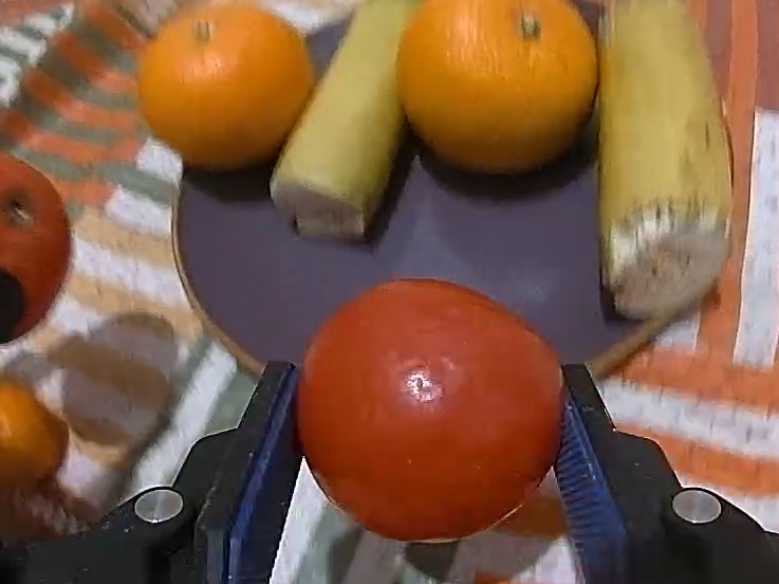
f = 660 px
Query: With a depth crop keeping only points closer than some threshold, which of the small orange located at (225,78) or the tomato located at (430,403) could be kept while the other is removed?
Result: The tomato
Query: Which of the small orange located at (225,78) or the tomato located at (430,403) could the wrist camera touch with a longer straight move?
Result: The small orange
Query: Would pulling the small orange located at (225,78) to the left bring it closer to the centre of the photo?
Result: No
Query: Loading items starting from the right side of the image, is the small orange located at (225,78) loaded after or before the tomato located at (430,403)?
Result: After
